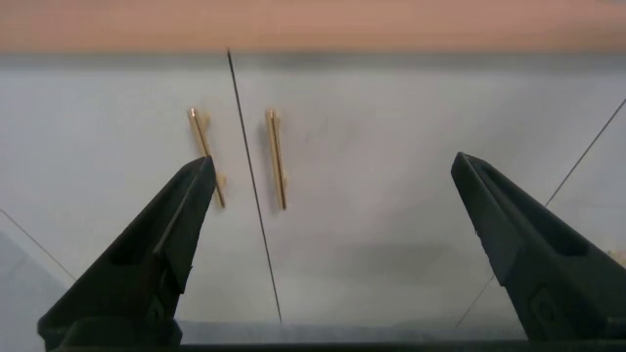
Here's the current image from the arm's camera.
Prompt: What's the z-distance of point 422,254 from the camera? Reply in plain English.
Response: The camera is separated from point 422,254 by 53.3cm.

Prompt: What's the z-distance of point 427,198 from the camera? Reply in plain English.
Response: The camera is separated from point 427,198 by 43.0cm.

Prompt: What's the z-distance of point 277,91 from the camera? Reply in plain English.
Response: The camera is separated from point 277,91 by 31.2cm.

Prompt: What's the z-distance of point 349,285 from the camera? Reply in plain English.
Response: The camera is separated from point 349,285 by 61.7cm.

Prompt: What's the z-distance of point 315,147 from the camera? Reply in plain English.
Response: The camera is separated from point 315,147 by 36.7cm.

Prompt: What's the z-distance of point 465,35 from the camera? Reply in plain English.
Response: The camera is separated from point 465,35 by 26.4cm.

